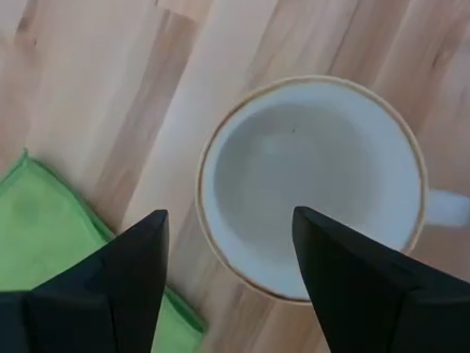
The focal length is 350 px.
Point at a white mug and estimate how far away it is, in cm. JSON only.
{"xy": [312, 146], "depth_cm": 25.6}
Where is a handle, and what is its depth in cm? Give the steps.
Pixel: (450, 206)
Edges: (446, 226), (451, 193)
Size in pixels = √((451 - 446)² + (226 - 193)²) = 33 px
Physical size ≈ 2.4 cm
Distance = focal length · physical size / size in pixels = 350 · 2.4 / 33 = 25.5 cm
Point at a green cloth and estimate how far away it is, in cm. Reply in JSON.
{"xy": [34, 229], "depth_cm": 25.8}
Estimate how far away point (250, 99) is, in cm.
14.3
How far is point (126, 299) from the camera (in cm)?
6.5
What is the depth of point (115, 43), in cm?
26.2
